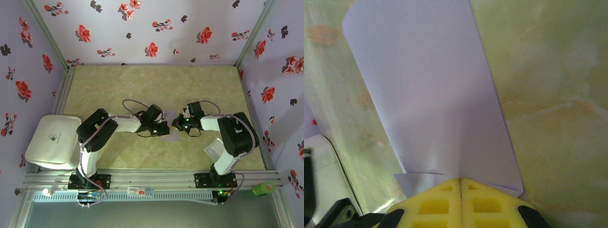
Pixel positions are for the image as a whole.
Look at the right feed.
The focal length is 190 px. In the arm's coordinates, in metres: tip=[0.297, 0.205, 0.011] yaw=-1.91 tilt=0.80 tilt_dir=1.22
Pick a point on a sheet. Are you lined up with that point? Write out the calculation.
Sheet: at (427, 90)
Where the gripper would land if lowered vertically: (464, 184)
Offset right in the image ≈ -0.020 m
Offset up in the image ≈ 0.046 m
Image right, in the arm's axes = (cos(yaw), sin(yaw)) = (cos(-1.91), sin(-1.91)) = (-0.333, -0.943)
Image up, in the arm's axes = (-sin(yaw), cos(yaw)) = (0.943, -0.333)
Move = offset right × image right + offset up × image up = -0.020 × (-0.333, -0.943) + 0.046 × (0.943, -0.333) = (0.050, 0.004) m
New position = tip + move = (0.297, 0.205) + (0.050, 0.004) = (0.347, 0.209) m
Distance to move = √(0.050² + 0.004²) = 0.050 m
Lined up (within 0.02 m)? 0.050 ≥ 0.02, so no
